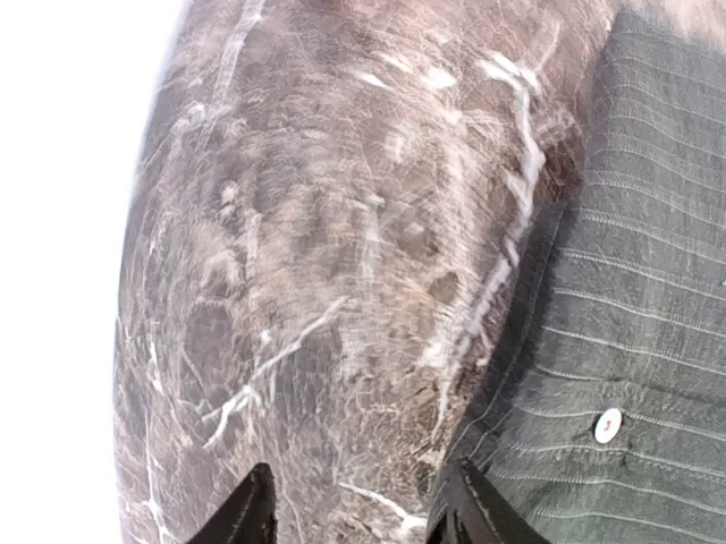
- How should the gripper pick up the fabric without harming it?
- Pinch the cloth gently near its edge and lift it slowly so it doesn't snag or tear.
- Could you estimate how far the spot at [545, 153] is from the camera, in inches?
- 6.4 in.
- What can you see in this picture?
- There is a dark striped cloth with a small white disc on it, a brown marbled surface with white veins, and two dark gripper fingertips.
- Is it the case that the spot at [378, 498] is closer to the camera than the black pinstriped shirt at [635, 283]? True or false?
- False.
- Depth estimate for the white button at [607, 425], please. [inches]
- 3.9 in.
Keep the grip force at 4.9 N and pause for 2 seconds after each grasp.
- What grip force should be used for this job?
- The grip force should be kept at 4.9 N.
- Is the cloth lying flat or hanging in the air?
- Lying mostly flat
